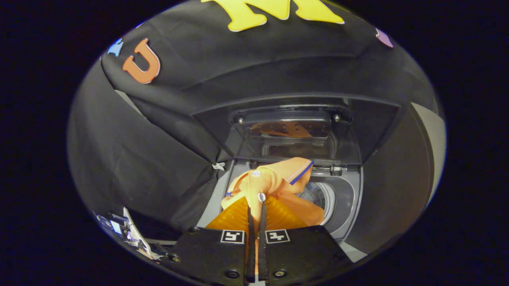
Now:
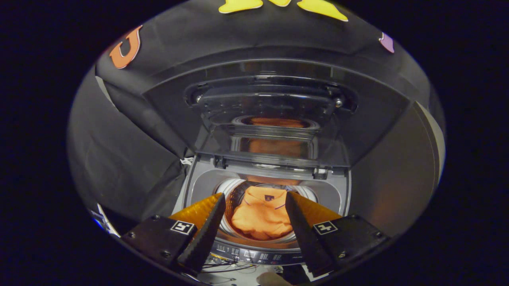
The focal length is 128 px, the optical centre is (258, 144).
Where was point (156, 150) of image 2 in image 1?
[189, 157]
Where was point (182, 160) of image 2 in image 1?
[214, 165]
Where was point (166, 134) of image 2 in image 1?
[199, 142]
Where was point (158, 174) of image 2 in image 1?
[192, 179]
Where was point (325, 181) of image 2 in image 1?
[341, 177]
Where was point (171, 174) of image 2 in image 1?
[204, 178]
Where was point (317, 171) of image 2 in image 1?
[333, 168]
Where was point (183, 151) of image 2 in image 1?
[215, 157]
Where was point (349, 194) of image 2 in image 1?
[361, 188]
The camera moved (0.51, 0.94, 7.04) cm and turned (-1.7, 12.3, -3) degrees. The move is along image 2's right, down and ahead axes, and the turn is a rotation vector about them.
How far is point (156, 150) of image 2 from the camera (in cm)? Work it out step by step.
Match in image 1: (189, 157)
Lens distortion: too large to triangulate
Depth ≈ 68.5 cm
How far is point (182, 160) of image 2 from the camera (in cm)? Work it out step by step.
Match in image 1: (214, 165)
Lens distortion: too large to triangulate
Depth ≈ 88.7 cm
